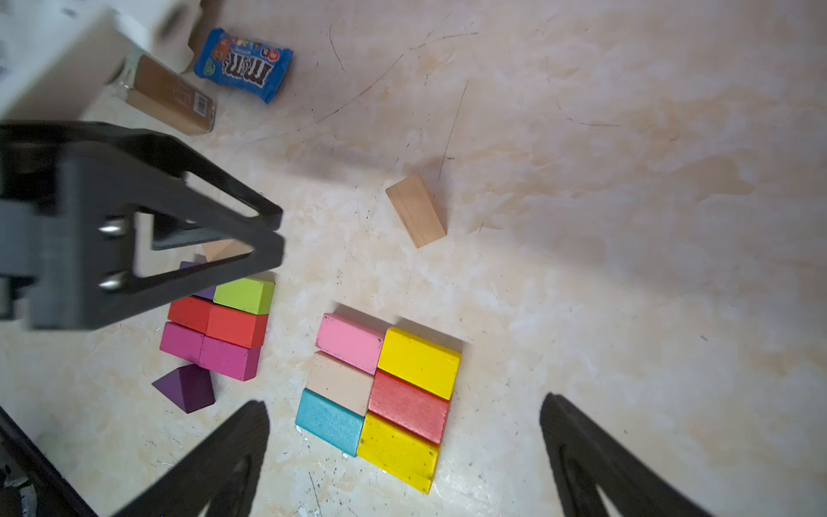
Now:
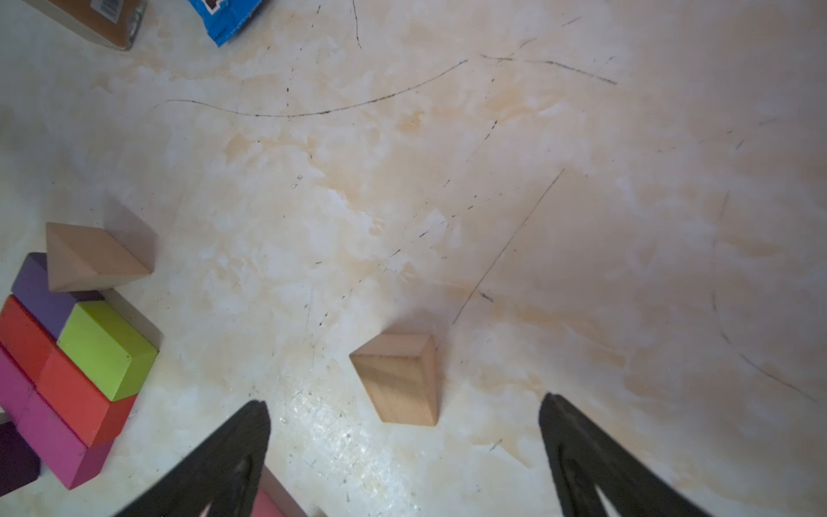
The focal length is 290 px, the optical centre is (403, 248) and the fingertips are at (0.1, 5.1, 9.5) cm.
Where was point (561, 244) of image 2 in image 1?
[479, 115]
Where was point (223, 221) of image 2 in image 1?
[295, 192]
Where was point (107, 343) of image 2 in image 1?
[246, 282]
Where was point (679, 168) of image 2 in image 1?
[521, 55]
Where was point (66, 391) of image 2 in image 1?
[226, 325]
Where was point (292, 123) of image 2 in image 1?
[319, 124]
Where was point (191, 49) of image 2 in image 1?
[249, 114]
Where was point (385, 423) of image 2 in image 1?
[418, 248]
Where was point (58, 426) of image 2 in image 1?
[226, 347]
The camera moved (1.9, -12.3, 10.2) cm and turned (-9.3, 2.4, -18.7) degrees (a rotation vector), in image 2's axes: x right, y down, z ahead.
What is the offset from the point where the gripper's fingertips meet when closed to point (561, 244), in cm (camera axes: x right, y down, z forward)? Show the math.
In image 1: (479, 115)
Lens distortion: small, but non-square pixels can throw off triangulation
Depth by eye ≈ 14.1 cm
Right of the camera = (x - centre x) * depth / focal length = (561 - 403) * 14.1 / 290 = 7.7 cm
Down from the camera = (y - centre y) * depth / focal length = (244 - 248) * 14.1 / 290 = -0.2 cm
From the fingertips = (right, down, depth) - fingertips = (7.7, -0.2, 14.1) - (0.1, 5.1, 9.5) = (7.6, -5.3, 4.6) cm
Would closing now pinch that exact spot? no
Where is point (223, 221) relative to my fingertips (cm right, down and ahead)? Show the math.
In image 1: (295, 192)
Lens distortion: small
Without the rotation = (295, 192) rotated by (9.3, -2.4, 18.7) degrees = (308, 104)
Parallax in y = 104 - 221 = -117 px
Pixels from centre = 104 - 248 = -144 px
Depth = (focal length * move down - pixels from centre * move ahead) / parallax = (290 * (-12.3) - (-144) * 10.2) / (-117) = (-3567 - (-1468.8)) / (-117) = -2098.2 / (-117) = 17.9 cm
Right of the camera ≈ -11.1 cm
Down from the camera ≈ -1.5 cm
From the fingertips = (right, down, depth) - fingertips = (-11.1, -1.5, 17.9) - (0.1, 5.1, 9.5) = (-11.2, -6.6, 8.4) cm
Would closing now pinch that exact spot? no
